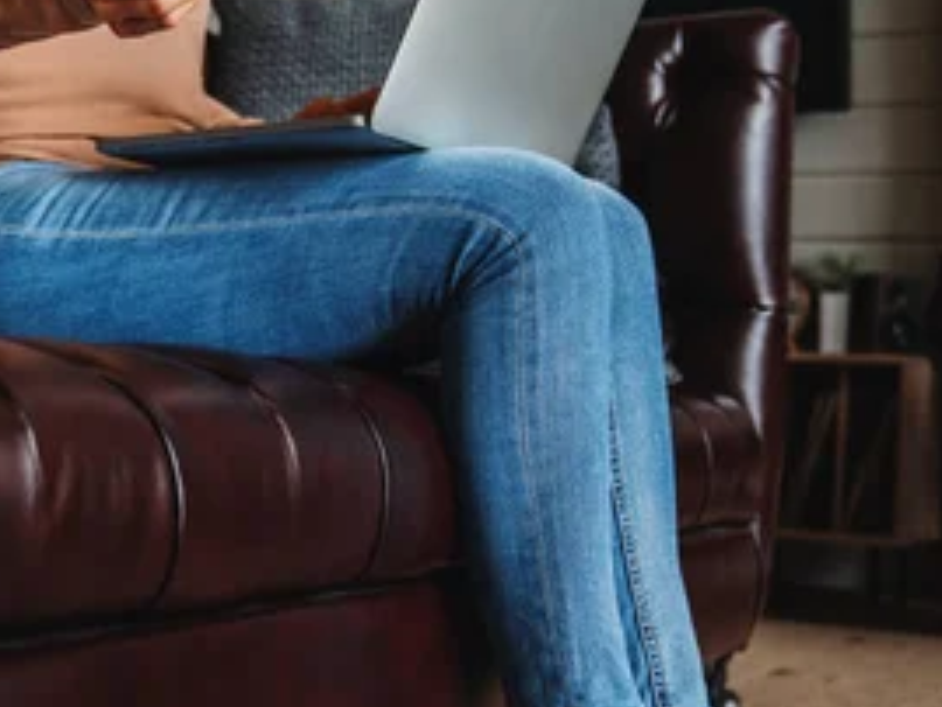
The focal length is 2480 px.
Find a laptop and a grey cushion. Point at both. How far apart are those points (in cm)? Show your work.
Laptop: at (492, 12), depth: about 158.9 cm
Grey cushion: at (330, 57), depth: about 228.8 cm
Offset across the image: about 10.1 cm
Depth offset = 228.8 - 158.9 = 69.9 cm
Total distance = sqrt(offset across the image^2 + depth offset^2) = sqrt(10.1^2 + 69.9^2) = 70.6 cm
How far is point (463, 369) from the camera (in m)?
1.543
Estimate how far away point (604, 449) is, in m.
1.513
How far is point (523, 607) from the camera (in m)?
1.494
